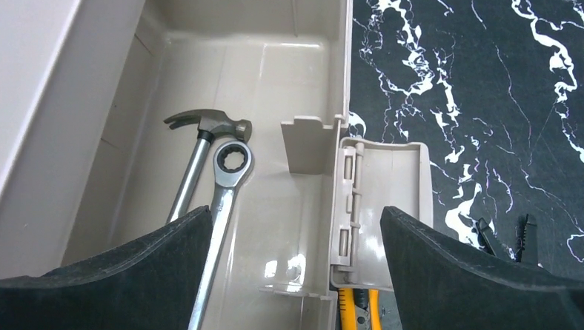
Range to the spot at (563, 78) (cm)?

About 31 centimeters

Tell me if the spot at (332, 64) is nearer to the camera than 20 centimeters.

No

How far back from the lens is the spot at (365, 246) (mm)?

About 183 millimeters

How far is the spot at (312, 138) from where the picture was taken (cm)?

About 22 centimeters

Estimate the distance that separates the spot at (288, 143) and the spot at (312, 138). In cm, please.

About 2 centimeters

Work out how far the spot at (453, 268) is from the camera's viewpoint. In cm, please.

About 8 centimeters

